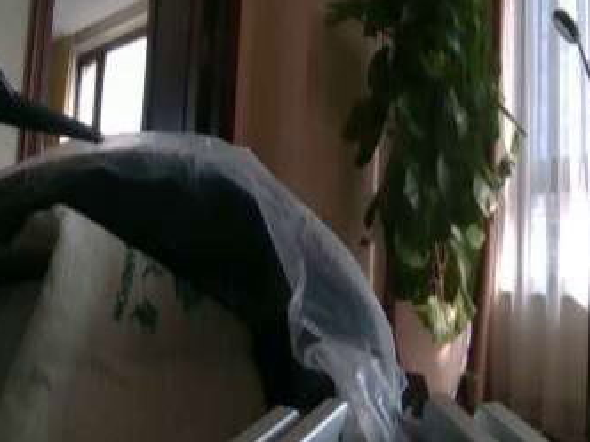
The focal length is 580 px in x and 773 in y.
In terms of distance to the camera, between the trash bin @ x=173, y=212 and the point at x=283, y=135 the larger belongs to the point at x=283, y=135.
